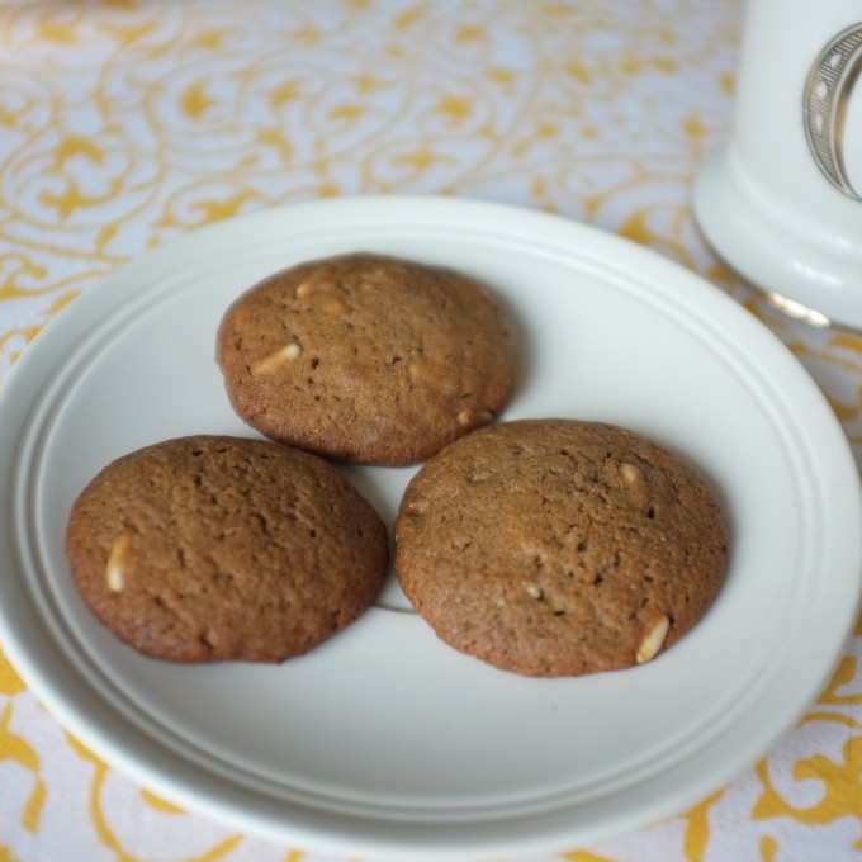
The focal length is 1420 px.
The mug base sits 368 millimeters from the camera.
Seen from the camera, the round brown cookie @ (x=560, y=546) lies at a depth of 291 millimeters.
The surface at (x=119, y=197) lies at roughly 407 millimeters from the camera.
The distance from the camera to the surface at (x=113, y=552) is 282 millimeters.
